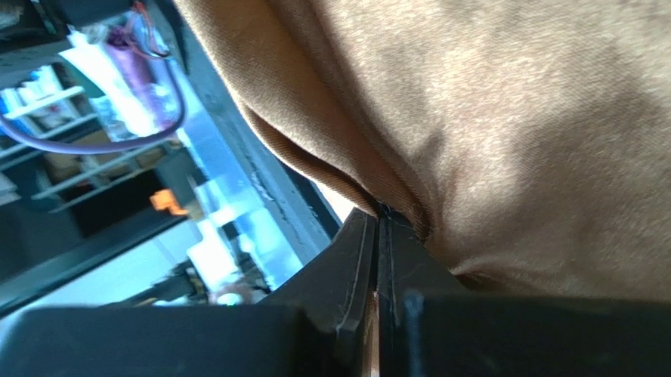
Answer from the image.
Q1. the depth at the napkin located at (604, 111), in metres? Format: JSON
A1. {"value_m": 0.07}

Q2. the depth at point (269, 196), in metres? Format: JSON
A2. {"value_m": 0.38}

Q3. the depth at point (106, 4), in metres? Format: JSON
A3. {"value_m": 0.40}

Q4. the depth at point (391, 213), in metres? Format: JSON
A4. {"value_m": 0.13}

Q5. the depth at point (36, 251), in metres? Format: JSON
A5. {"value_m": 4.35}

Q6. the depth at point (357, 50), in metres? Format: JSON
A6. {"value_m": 0.11}

